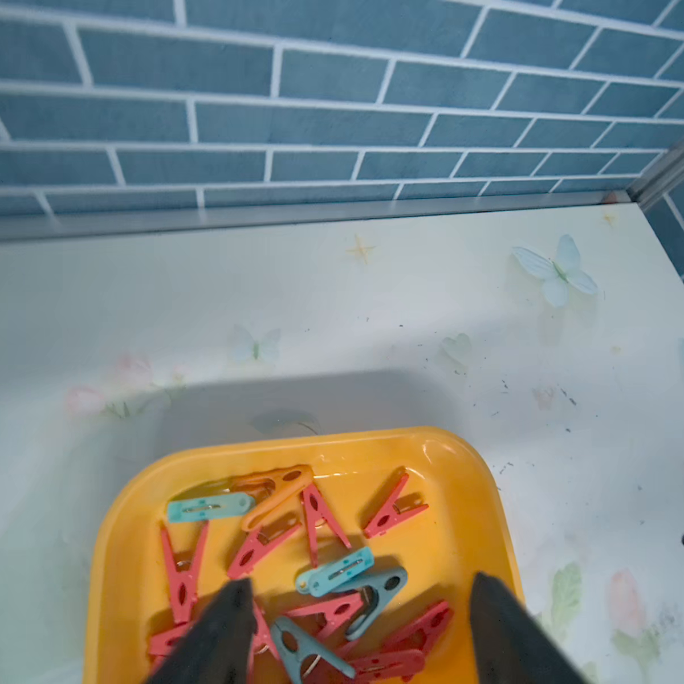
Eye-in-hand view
> Swiping on a touchscreen showing this image from the orange clothespin near column 283, row 480 straight over to the red clothespin near column 390, row 516, would the swipe go right or left?
A) left
B) right
B) right
> Suppose a robot labels objects in order along a horizontal pass, and the red clothespin near column 390, row 516 gets an earlier label than the orange clothespin near column 283, row 480. Did it start at the right or left?
A) right
B) left
A) right
